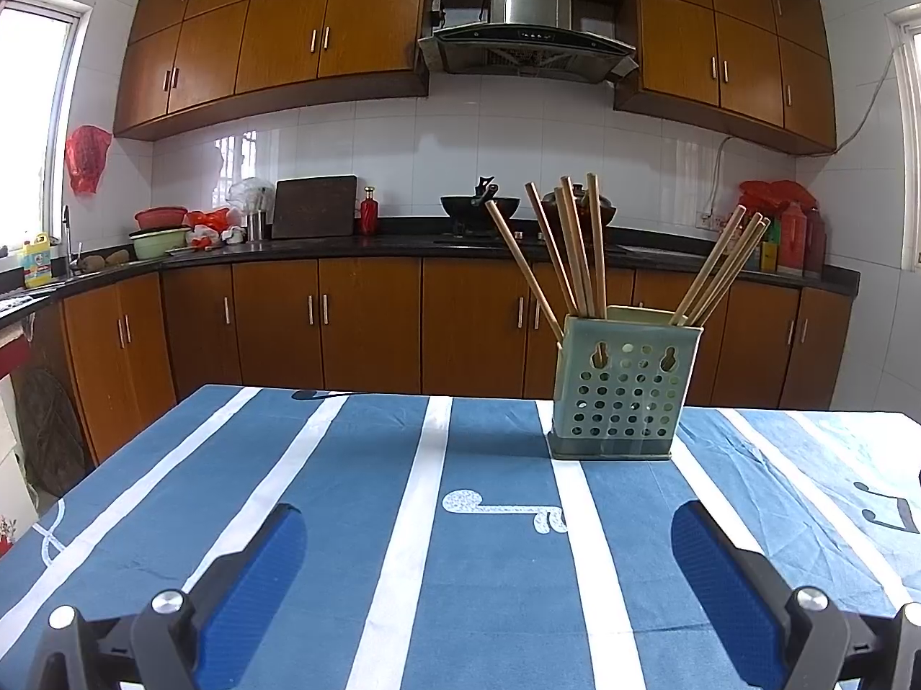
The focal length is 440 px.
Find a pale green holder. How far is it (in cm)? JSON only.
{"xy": [626, 366], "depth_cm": 39.2}
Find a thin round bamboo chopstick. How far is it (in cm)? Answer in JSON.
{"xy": [558, 261], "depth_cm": 36.4}
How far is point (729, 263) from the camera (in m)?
0.34
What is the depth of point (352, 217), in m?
1.85
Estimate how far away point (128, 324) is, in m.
1.25
